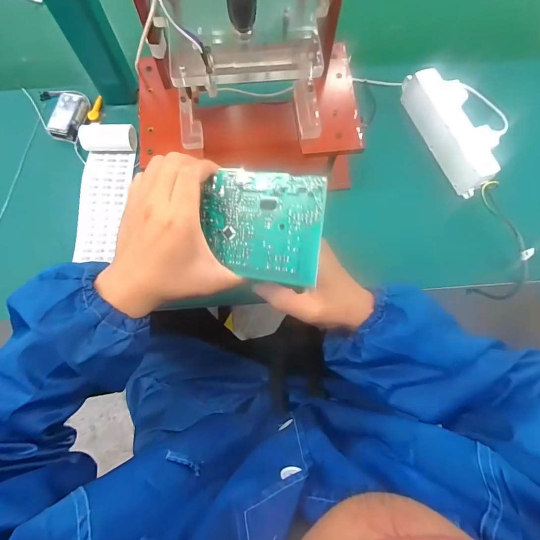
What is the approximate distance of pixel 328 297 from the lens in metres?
0.34

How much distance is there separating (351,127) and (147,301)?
0.957ft

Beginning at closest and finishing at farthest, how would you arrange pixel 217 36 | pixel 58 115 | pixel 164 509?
1. pixel 164 509
2. pixel 217 36
3. pixel 58 115

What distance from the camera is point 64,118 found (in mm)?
502

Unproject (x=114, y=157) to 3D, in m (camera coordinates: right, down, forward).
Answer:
(-0.216, -0.156, 0.493)

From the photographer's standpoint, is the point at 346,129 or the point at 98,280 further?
the point at 346,129

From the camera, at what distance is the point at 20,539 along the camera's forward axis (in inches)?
8.79

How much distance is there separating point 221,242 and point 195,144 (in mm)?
137

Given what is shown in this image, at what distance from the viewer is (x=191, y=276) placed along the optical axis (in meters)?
0.31

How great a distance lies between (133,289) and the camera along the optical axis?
296 millimetres

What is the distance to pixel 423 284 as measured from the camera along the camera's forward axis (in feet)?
1.66

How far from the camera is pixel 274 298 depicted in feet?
1.07

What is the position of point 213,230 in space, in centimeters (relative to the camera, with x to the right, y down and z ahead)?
(-5.1, -3.6, 31.9)

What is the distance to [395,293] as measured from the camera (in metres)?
0.38

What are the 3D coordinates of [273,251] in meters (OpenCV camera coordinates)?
(0.003, -0.015, 0.298)

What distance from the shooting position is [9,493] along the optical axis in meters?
0.25

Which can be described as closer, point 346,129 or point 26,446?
point 26,446

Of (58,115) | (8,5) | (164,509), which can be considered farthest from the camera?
(8,5)

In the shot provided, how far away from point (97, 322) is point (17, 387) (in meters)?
0.08

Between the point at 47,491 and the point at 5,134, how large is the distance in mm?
725

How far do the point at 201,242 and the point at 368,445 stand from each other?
0.820 feet

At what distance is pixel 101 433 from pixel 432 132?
46.29 inches

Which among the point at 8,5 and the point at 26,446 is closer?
the point at 26,446
